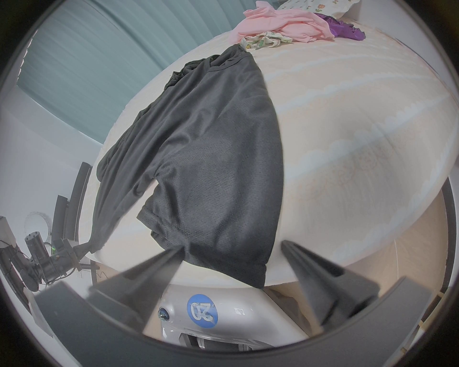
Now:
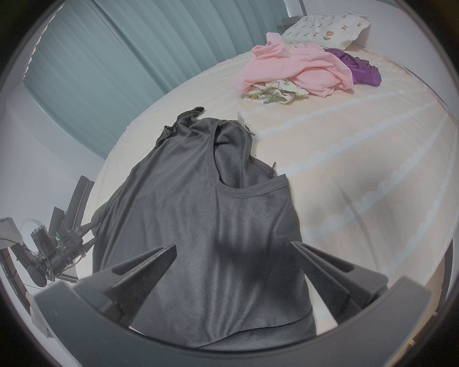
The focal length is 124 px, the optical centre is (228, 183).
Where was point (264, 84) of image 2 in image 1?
[254, 35]
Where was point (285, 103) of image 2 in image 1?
[273, 46]
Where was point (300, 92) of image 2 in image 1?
[285, 38]
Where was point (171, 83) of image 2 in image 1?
[167, 59]
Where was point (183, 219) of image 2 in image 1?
[189, 117]
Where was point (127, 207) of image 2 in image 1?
[134, 143]
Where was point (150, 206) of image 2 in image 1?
[157, 127]
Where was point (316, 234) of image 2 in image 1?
[302, 96]
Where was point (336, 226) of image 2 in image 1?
[319, 91]
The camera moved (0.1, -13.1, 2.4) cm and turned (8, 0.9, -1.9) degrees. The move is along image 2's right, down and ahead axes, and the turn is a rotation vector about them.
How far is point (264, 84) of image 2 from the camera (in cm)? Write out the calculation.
Same point in image 1: (254, 35)
Lens distortion: too large to triangulate
Depth: about 21.0 cm
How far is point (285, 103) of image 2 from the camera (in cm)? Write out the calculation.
Same point in image 1: (273, 46)
Lens distortion: too large to triangulate
Depth: about 20.4 cm
